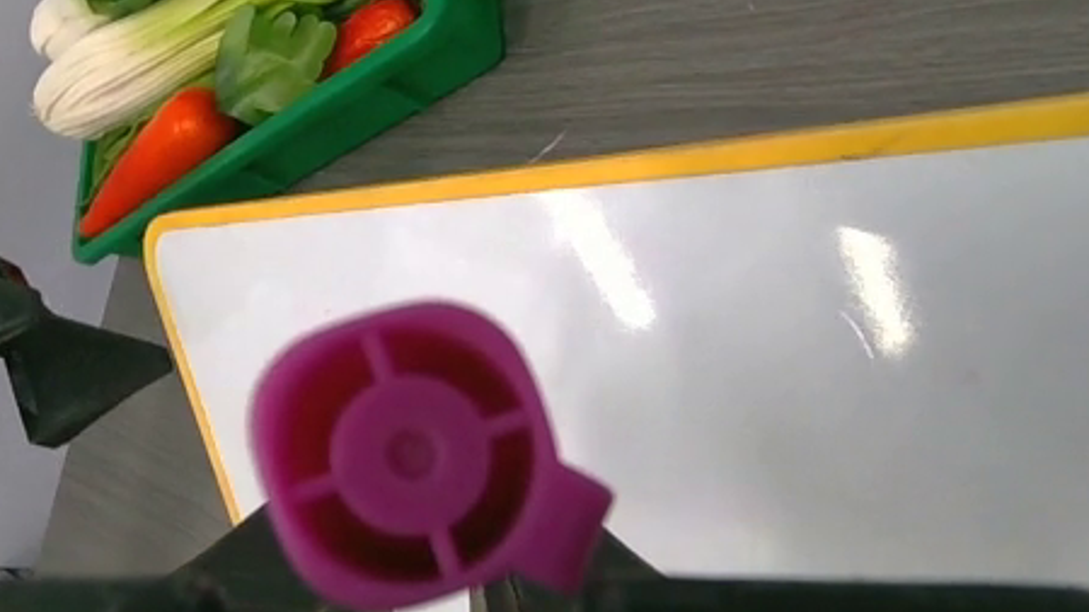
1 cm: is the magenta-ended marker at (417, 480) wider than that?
yes
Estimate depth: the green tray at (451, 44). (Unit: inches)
approximately 18.1 in
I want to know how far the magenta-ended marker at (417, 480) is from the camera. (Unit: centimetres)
approximately 6.6 cm
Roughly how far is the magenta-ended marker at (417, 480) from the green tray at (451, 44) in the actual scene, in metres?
approximately 0.419 m
